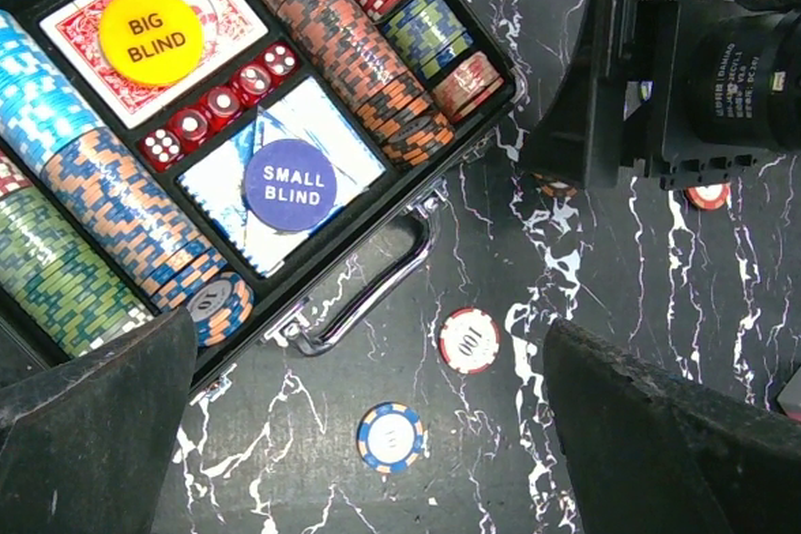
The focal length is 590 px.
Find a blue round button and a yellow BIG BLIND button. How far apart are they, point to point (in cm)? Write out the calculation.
Blue round button: pixel (289, 173), depth ≈ 29.8 cm
Yellow BIG BLIND button: pixel (149, 23), depth ≈ 28.7 cm
Difference across the image ≈ 9.9 cm
Depth difference = 29.8 - 28.7 = 1.1 cm
Straight-line distance = sqrt(difference across the image^2 + depth difference^2) = sqrt(9.9^2 + 1.1^2) = 10.0 cm
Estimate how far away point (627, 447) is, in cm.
10.0
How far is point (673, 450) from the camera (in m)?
0.085
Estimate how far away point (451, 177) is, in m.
0.369
